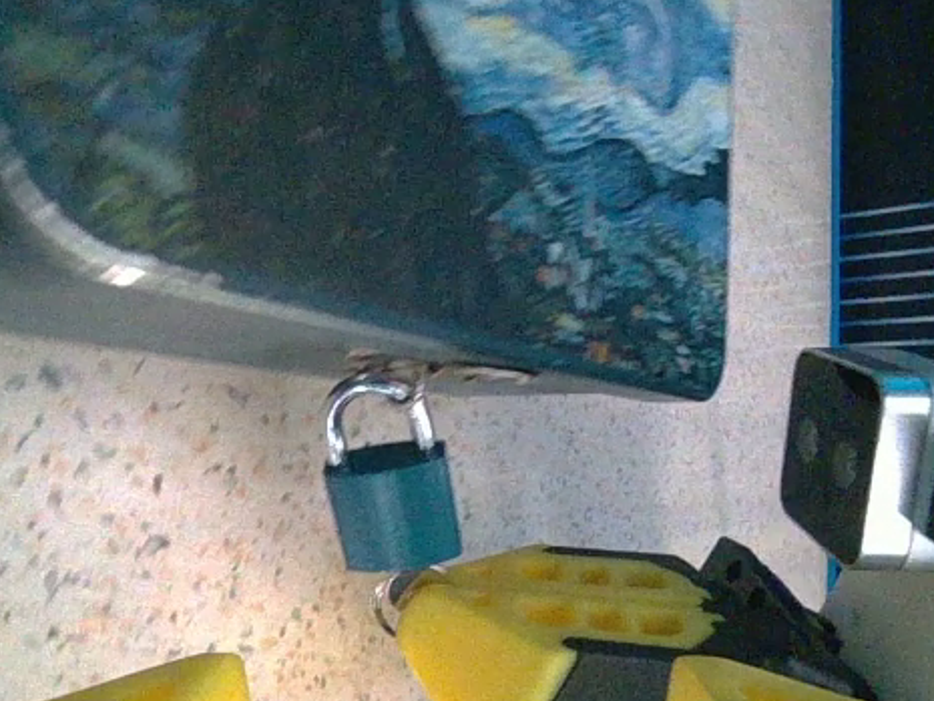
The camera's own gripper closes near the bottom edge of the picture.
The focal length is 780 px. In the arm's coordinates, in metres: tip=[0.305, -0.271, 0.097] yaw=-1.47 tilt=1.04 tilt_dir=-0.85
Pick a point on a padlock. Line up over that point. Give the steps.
Padlock: at (392, 501)
Spot straight below the gripper: (89, 605)
Error right in the picture ~ 0.036 m
Error up in the picture ~ 0.019 m
Picture right, in the arm's axes = (cos(yaw), sin(yaw)) = (cos(-1.47), sin(-1.47)) = (0.101, -0.995)
Picture up, in the arm's axes = (-sin(yaw), cos(yaw)) = (0.995, 0.101)
Move = error right * picture right + error up * picture up = 0.036 * (0.101, -0.995) + 0.019 * (0.995, 0.101) = (0.023, -0.034) m
Goal = tip + move = (0.305, -0.271) + (0.023, -0.034) = (0.328, -0.305) m
Length of the move = sqrt(0.023**2 + (-0.034)**2) = 0.041 m
Lined up to begin with (within 0.02 m)? 0.041 >= 0.02, so no
